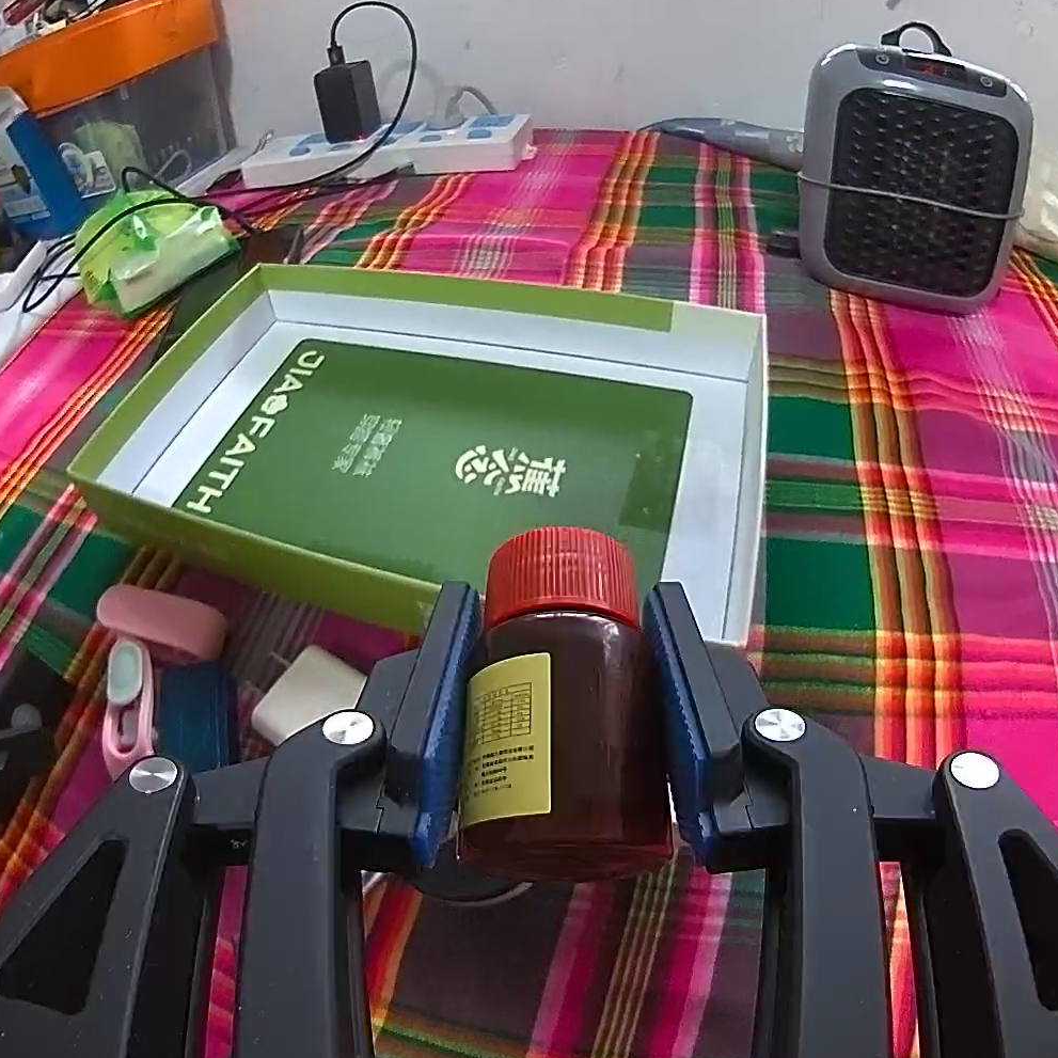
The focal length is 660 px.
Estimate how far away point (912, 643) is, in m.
0.17
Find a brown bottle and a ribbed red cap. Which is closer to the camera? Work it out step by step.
Brown bottle: pixel (562, 787), depth ≈ 7.7 cm
Ribbed red cap: pixel (556, 566), depth ≈ 10.4 cm
Comparison: 7.7 < 10.4
Closer to the camera: brown bottle
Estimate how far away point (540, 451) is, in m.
0.24
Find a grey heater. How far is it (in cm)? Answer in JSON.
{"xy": [912, 180], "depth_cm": 25.8}
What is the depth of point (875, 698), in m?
0.16
